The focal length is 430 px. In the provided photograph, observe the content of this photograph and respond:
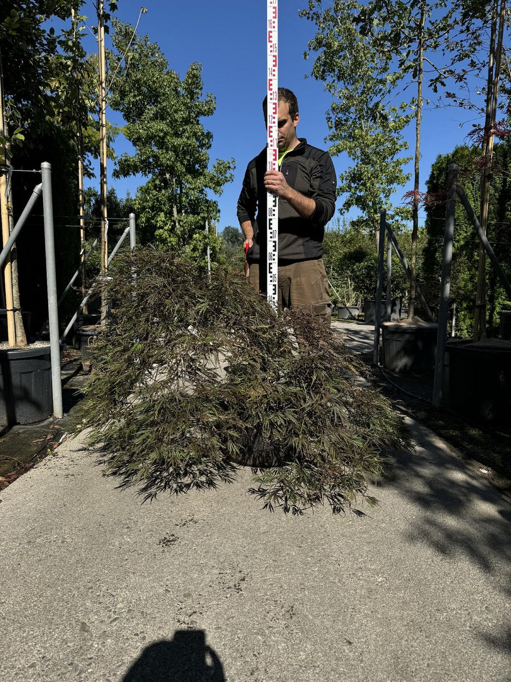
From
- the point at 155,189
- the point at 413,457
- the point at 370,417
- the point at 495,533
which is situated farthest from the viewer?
the point at 155,189

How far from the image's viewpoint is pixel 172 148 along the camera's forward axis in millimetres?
18922

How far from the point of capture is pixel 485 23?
4.84 metres

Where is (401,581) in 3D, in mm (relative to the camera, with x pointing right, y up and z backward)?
(592, -975, -1734)

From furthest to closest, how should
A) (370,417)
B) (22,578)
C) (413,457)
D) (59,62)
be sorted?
(59,62)
(413,457)
(370,417)
(22,578)

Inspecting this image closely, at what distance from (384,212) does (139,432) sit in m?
5.59

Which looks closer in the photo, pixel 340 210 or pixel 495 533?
pixel 495 533

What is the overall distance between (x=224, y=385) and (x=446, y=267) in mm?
2962

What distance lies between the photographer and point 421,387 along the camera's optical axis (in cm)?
549

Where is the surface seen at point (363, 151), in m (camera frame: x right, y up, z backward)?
(3.86, 6.78, -15.32)

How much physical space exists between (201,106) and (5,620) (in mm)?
21642

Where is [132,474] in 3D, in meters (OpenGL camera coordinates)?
(-0.79, -0.86, -2.75)

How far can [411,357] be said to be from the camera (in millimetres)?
6309

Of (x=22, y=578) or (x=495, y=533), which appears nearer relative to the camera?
(x=22, y=578)

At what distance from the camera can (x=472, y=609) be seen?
1.58 meters

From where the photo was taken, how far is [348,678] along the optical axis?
1294 millimetres

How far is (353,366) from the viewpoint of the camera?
2.45 m

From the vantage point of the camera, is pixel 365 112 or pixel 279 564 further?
pixel 365 112

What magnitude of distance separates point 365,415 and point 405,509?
1.77ft

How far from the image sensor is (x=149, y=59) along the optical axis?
2022 centimetres

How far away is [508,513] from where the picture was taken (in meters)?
2.28

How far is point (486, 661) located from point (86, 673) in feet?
4.11

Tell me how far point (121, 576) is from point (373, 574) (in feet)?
3.43
